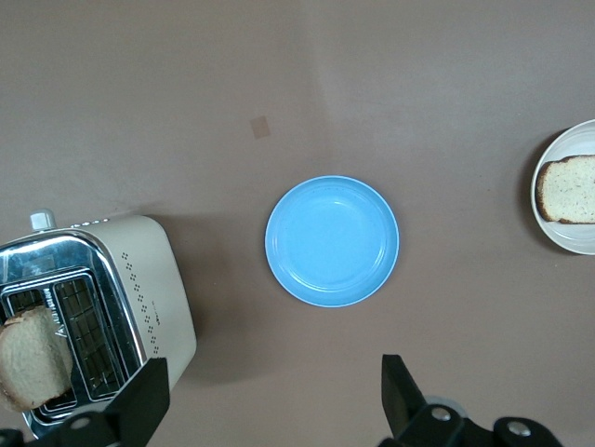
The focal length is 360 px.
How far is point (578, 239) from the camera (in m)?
0.54
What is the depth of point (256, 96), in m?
0.53
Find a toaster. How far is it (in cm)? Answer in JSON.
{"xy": [106, 275], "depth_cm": 38.2}
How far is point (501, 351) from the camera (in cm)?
57.8
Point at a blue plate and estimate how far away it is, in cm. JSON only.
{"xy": [331, 237], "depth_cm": 54.8}
